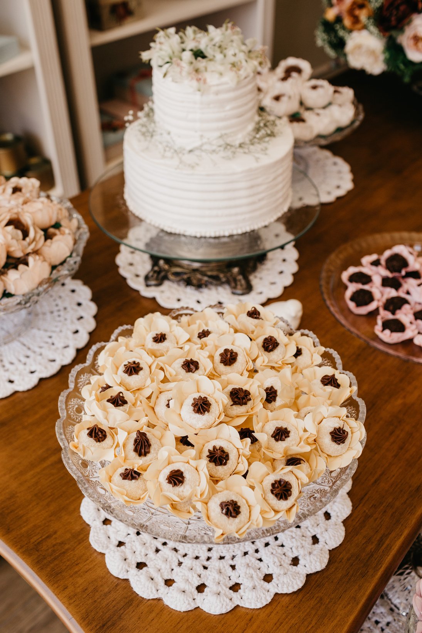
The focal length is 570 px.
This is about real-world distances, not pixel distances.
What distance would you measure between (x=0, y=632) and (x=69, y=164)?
128cm

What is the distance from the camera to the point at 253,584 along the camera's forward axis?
675mm

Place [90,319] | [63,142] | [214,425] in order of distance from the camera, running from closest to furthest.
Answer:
[214,425], [90,319], [63,142]

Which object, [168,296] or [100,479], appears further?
[168,296]

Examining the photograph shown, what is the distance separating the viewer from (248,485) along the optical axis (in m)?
0.59

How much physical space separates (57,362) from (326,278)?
1.76 ft

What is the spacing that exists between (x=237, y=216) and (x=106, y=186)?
0.40 m

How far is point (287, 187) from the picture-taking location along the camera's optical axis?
1072mm

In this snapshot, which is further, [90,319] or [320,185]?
[320,185]

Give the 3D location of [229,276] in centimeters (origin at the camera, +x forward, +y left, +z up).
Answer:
(110, -4, 8)

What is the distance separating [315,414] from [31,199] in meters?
0.58

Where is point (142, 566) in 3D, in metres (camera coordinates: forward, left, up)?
(0.70, 0.09, -0.31)

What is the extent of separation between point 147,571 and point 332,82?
1.71 m

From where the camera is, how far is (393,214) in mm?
1314

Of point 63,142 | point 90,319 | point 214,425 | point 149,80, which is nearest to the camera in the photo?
point 214,425

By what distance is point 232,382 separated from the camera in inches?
26.5

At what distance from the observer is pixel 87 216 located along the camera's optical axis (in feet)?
4.23

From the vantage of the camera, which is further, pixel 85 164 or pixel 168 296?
pixel 85 164

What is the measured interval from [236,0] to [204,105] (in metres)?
1.24

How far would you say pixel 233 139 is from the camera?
0.99 metres

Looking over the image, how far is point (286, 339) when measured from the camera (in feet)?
2.42

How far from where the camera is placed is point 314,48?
2801 mm

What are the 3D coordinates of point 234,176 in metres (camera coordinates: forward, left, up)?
(0.94, -0.04, 0.23)
